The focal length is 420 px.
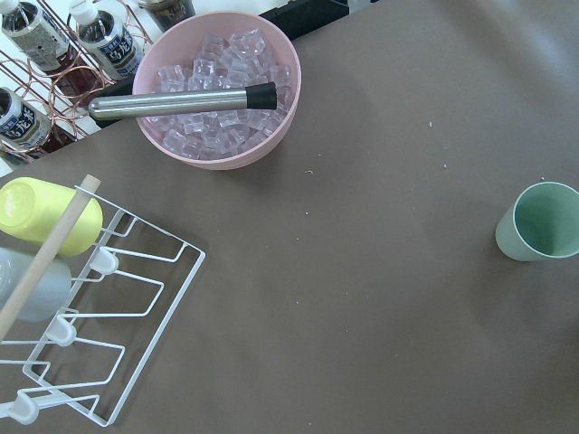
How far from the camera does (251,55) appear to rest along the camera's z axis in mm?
522

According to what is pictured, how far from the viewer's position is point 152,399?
1.614 feet

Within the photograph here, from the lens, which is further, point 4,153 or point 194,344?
point 4,153

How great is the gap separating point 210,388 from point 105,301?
0.173 metres

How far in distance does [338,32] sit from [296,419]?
507mm

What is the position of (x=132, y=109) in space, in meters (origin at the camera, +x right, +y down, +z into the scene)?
(-0.176, -0.123, 0.472)

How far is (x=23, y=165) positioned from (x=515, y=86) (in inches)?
26.61

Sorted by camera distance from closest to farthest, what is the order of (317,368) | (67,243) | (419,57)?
1. (67,243)
2. (317,368)
3. (419,57)

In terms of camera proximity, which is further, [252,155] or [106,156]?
[106,156]

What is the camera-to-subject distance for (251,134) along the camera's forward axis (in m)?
0.513

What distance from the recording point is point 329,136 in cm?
55.3

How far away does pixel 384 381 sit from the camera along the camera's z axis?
0.468 meters

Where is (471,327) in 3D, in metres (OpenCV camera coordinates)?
(0.204, 0.122, 0.472)

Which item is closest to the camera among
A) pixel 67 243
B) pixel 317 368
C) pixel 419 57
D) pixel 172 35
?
pixel 67 243

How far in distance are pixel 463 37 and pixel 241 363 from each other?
51.2cm

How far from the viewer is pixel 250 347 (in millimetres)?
494

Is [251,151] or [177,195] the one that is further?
[177,195]

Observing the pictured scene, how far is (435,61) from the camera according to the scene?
1.847ft

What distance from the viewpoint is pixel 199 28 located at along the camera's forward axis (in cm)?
52.6

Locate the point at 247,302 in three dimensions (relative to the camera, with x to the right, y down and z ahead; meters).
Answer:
(-0.051, 0.100, 0.508)

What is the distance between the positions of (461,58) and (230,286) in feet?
1.396

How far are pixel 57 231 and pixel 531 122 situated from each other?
0.546m

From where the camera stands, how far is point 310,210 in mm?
529
